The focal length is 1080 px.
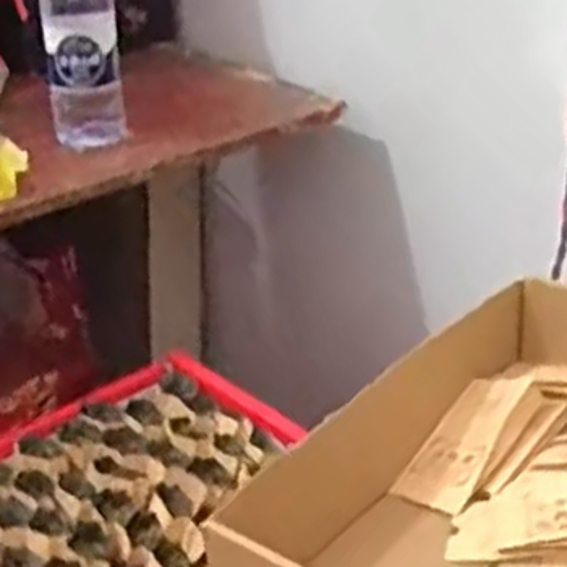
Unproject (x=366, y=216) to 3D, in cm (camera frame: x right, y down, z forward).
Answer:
(10.1, -8.2, 133.2)

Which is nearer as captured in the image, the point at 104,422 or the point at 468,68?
the point at 104,422

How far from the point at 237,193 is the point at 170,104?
0.832 ft

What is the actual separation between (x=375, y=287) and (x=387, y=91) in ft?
1.124

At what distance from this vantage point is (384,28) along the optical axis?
108.5cm

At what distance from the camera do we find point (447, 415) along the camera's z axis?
0.703 metres

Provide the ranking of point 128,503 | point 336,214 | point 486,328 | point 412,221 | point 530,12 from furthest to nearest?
point 336,214 → point 412,221 → point 530,12 → point 128,503 → point 486,328

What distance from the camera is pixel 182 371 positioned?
0.958 meters

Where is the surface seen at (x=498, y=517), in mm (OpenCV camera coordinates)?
(125, 136, 632)

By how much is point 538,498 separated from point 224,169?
738 mm

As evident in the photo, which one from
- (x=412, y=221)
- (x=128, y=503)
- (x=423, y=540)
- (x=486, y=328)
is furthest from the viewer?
(x=412, y=221)

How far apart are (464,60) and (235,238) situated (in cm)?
39.0

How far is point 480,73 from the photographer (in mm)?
1100

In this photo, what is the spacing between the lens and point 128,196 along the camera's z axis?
128.4cm

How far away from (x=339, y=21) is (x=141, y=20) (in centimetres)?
23.9

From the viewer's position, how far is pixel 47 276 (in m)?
1.141

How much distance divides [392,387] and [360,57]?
52.7 cm

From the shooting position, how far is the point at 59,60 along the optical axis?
92.2 cm

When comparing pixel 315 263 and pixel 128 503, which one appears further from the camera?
pixel 315 263

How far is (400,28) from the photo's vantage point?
108.3cm

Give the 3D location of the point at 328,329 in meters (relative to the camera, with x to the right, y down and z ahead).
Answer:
(0.058, 0.061, 1.428)

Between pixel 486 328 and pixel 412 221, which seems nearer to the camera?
pixel 486 328

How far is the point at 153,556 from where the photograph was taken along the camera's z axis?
29.77 inches
